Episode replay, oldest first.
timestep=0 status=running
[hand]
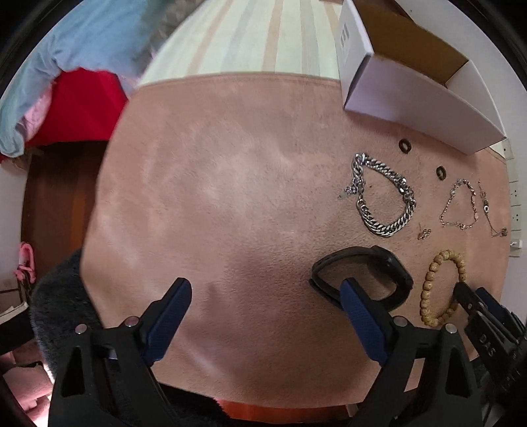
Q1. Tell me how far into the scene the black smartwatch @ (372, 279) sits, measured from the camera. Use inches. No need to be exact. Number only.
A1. 6

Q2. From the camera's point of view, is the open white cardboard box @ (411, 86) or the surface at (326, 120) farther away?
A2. surface at (326, 120)

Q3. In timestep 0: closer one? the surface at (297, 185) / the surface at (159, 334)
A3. surface at (159, 334)

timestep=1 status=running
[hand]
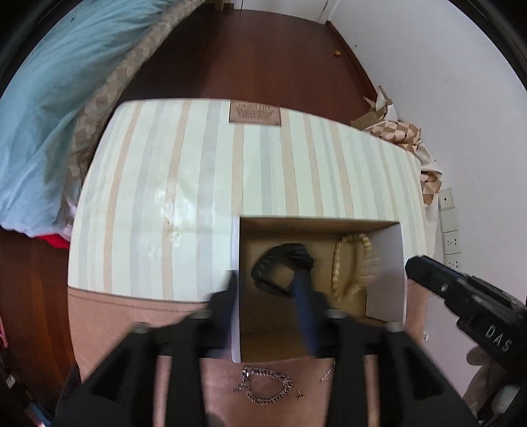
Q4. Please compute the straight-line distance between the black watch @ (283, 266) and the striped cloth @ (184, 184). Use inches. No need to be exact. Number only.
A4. 6

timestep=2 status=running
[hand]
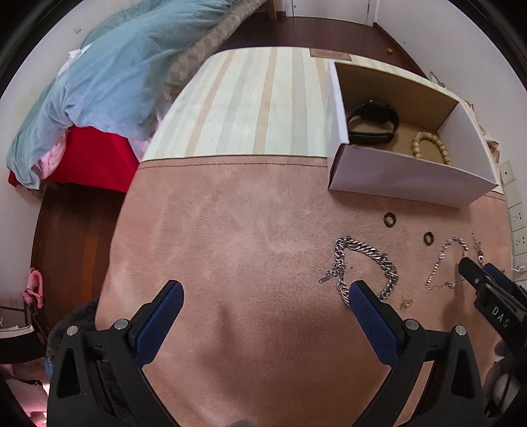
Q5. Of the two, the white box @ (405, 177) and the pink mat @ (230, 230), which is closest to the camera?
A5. white box

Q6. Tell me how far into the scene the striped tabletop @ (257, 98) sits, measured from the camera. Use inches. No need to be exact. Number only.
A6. 9

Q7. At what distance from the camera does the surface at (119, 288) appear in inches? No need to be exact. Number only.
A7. 7

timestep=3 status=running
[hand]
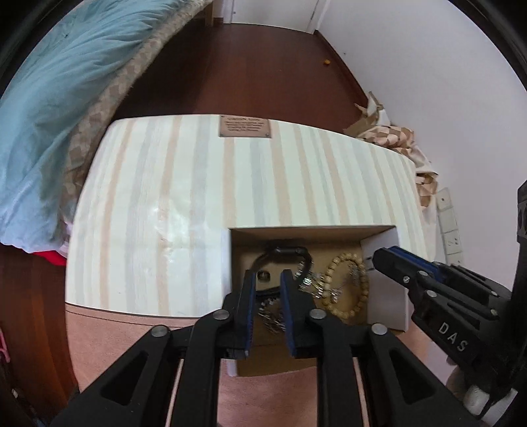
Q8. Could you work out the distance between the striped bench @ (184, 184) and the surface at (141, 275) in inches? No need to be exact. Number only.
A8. 5

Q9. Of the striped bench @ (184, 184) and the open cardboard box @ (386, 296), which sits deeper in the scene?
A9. striped bench

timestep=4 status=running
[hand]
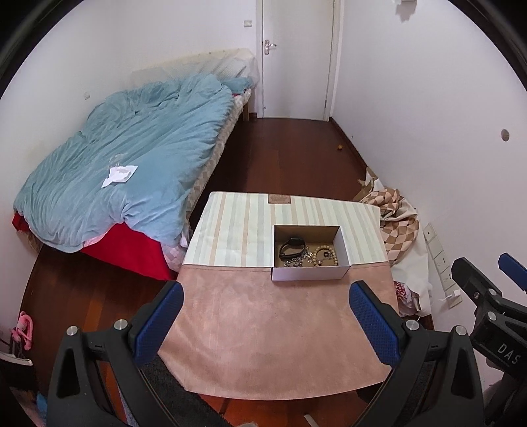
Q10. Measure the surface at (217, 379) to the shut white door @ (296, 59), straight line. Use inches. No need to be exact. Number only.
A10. 104

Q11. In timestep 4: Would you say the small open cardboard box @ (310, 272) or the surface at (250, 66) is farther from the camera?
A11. surface at (250, 66)

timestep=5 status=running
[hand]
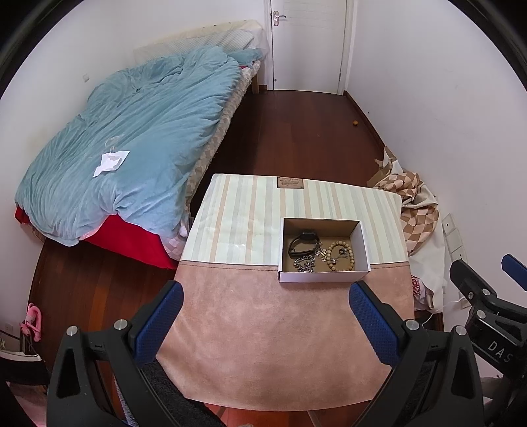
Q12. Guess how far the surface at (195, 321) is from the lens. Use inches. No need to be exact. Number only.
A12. 15

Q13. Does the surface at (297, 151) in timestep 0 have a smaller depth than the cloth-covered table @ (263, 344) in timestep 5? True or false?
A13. True

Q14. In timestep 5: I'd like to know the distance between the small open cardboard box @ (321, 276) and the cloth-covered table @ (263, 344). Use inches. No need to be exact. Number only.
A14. 7

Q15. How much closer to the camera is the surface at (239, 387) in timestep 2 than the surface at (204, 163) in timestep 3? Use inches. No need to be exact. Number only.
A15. 4

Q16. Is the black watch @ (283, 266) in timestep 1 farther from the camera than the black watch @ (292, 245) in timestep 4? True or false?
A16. False

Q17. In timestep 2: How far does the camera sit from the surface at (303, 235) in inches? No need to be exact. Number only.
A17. 7

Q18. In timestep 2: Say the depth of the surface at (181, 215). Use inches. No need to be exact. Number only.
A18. 8

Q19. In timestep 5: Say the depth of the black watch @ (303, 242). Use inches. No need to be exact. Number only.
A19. 18

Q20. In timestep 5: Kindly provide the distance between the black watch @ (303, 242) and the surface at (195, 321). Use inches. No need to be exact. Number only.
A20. 12

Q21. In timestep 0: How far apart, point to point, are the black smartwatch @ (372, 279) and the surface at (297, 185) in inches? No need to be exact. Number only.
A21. 4

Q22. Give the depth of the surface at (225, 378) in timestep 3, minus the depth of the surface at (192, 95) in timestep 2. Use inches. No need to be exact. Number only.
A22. -3

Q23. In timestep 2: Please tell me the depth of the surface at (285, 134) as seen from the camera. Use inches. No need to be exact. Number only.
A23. 8

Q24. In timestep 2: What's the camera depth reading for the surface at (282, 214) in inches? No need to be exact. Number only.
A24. 7

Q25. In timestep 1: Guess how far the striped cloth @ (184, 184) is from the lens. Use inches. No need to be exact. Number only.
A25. 9

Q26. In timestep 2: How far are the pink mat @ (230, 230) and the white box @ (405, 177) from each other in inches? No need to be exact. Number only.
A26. 6

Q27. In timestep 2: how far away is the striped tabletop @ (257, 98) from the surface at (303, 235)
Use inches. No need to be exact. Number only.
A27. 7

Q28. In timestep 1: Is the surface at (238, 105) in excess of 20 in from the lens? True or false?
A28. False

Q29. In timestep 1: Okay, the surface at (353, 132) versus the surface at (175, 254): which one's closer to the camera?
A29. surface at (175, 254)

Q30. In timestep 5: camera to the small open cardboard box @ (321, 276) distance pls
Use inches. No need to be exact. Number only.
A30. 15

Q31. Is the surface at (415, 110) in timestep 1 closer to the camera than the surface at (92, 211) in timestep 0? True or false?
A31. False

